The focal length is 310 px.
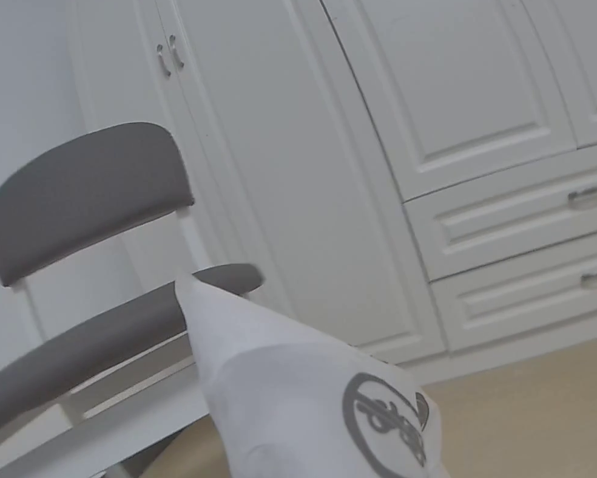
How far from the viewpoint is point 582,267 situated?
1.685 feet

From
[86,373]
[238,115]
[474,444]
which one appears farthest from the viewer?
[238,115]

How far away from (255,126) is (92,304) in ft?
2.531

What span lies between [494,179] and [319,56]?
18.08 inches

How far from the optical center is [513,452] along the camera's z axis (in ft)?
1.165

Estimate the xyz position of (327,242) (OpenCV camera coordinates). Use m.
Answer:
(0.065, 0.006, 0.729)

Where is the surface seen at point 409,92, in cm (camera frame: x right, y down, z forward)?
(21.5, -31.4, 62.8)

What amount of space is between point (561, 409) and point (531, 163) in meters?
0.493

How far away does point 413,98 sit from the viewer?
62.6 centimetres

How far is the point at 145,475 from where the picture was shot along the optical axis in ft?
2.621

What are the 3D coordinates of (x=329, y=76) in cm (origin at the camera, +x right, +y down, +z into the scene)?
(5.6, -35.9, 68.4)

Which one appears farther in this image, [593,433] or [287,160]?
[287,160]

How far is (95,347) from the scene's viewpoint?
0.182 m

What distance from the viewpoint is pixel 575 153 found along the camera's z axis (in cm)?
50.2

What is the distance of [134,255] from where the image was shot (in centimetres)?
95.8

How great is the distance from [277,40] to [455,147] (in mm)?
472

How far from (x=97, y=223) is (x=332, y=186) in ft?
1.528

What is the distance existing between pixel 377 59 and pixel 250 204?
0.432 metres

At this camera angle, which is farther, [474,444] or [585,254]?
[585,254]

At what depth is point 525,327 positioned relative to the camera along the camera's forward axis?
57.7 centimetres

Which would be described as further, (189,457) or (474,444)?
(189,457)

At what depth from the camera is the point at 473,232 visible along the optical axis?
0.600 m

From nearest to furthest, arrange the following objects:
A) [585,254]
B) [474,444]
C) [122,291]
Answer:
[474,444]
[585,254]
[122,291]
